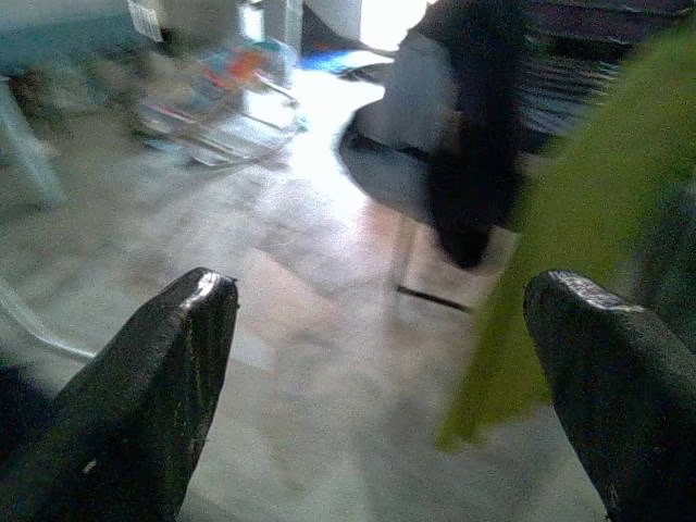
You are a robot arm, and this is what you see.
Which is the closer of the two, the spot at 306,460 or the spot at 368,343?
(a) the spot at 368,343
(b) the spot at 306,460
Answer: (b) the spot at 306,460
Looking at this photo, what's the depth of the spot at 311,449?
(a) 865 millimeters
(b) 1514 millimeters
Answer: (a) 865 millimeters
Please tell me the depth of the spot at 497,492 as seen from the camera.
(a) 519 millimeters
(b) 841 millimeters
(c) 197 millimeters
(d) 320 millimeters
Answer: (b) 841 millimeters
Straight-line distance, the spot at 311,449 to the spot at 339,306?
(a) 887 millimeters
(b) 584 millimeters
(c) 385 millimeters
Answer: (c) 385 millimeters
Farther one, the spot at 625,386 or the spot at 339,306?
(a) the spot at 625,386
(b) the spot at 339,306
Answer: (b) the spot at 339,306
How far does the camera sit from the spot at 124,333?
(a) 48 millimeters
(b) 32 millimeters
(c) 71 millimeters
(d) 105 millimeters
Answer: (c) 71 millimeters
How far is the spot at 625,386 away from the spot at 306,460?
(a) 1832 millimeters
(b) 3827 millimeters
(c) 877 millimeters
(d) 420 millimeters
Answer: (c) 877 millimeters
